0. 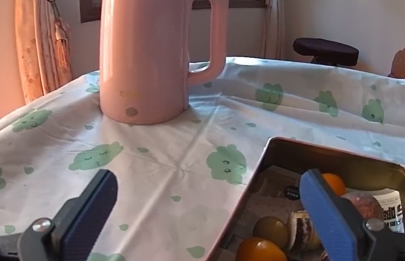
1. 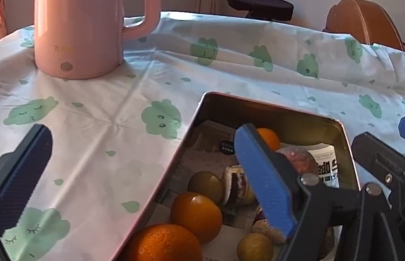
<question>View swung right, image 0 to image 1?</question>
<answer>Yes</answer>
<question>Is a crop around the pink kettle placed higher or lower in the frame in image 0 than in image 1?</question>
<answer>Lower</answer>
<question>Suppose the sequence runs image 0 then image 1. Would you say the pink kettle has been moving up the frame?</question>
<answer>Yes</answer>
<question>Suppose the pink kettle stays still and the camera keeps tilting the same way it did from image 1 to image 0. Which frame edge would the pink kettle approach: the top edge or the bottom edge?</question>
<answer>The bottom edge</answer>
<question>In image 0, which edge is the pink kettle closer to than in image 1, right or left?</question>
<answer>Right</answer>
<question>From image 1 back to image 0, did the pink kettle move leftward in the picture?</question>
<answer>No</answer>
